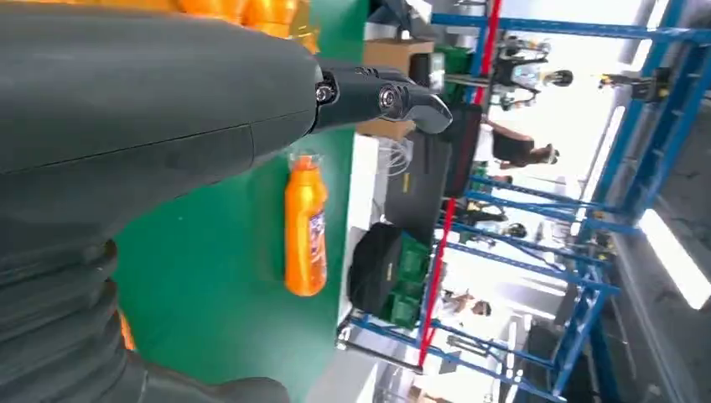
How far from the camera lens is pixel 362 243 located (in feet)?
3.245

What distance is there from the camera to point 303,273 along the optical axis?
0.631 metres
